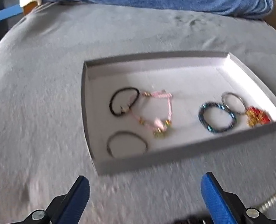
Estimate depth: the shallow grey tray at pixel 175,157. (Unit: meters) Maybe 0.193 m.
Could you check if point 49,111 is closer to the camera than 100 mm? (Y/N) N
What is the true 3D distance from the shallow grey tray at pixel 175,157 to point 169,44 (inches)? Somewhere around 12.8 in.
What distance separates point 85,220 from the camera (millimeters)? 152 mm.
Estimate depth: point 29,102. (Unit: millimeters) Approximately 263 mm.
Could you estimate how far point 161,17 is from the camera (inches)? Looks like 23.8 in.
